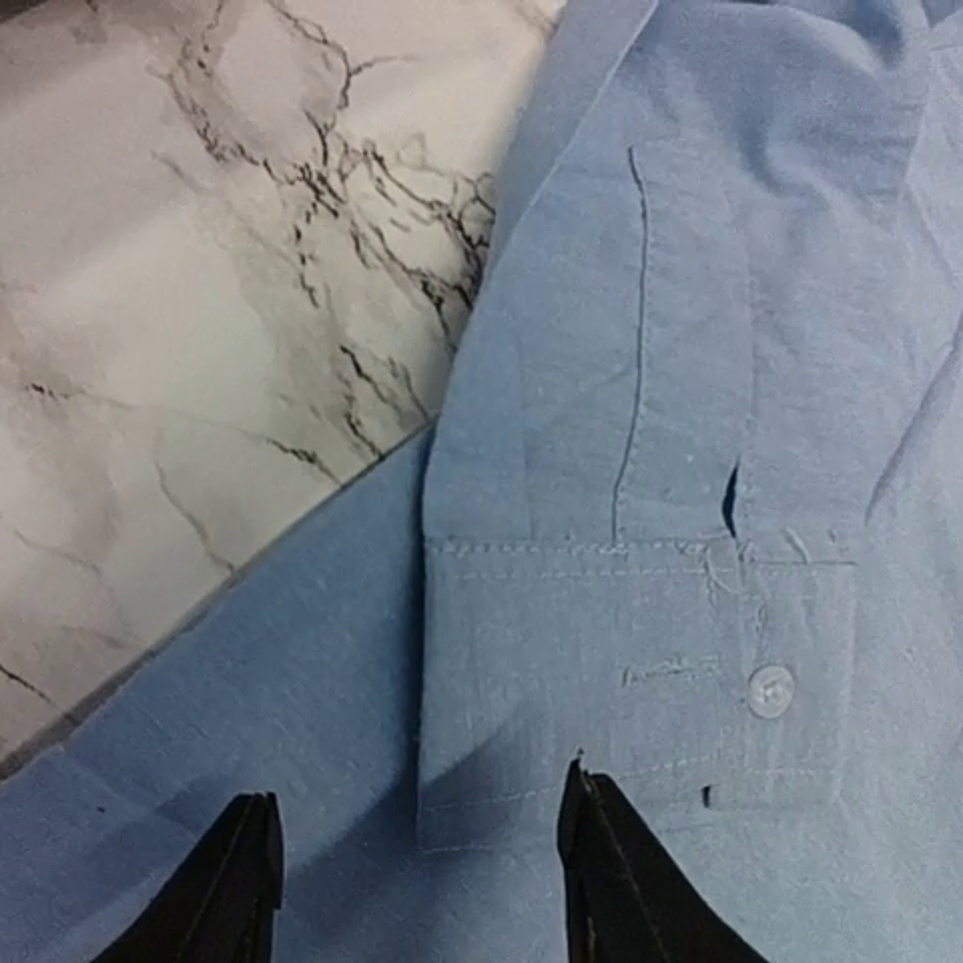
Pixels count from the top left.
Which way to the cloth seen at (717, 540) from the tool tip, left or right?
right
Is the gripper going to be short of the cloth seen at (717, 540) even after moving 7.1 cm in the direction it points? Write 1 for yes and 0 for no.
0
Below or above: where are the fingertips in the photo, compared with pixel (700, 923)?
above
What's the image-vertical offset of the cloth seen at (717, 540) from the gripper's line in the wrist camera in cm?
1.5 cm up
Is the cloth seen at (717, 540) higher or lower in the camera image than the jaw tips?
higher
